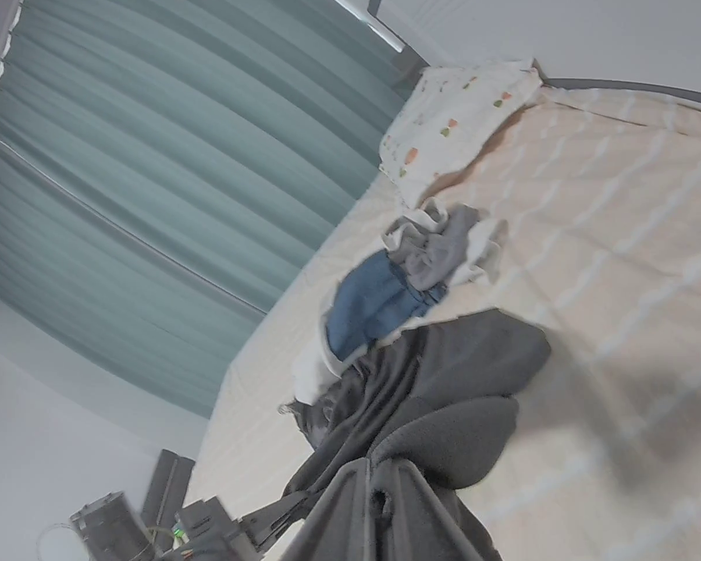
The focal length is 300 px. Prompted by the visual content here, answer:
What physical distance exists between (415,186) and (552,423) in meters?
0.550

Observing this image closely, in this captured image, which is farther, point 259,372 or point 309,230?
point 309,230

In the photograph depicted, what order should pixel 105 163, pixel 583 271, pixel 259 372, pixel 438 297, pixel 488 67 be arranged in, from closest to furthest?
pixel 583 271 → pixel 438 297 → pixel 488 67 → pixel 259 372 → pixel 105 163

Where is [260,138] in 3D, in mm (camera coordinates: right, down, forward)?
(-469, -738, 1471)

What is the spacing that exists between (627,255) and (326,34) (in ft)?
5.135

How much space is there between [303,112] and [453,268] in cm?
134.7

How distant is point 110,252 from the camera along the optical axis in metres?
1.770

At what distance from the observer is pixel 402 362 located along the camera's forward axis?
0.376 m

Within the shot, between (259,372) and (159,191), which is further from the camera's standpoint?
(159,191)

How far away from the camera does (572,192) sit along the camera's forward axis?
0.339m

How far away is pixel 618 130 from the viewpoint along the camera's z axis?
30.7 centimetres

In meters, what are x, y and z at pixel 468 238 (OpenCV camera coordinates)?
(0.176, -0.065, 0.433)

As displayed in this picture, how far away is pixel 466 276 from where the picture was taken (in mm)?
403

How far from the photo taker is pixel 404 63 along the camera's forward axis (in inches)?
45.52

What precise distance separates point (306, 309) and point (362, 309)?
0.593 m

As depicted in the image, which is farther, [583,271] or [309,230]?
[309,230]

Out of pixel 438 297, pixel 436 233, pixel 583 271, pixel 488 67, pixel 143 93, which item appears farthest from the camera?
pixel 143 93

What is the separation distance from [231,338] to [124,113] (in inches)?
65.01

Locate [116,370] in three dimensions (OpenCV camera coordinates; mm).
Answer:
(-2271, 818, 2403)

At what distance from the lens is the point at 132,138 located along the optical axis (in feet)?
4.618

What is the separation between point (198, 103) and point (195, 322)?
1477 mm

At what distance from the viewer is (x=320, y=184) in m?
1.614

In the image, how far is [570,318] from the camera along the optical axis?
0.854 ft
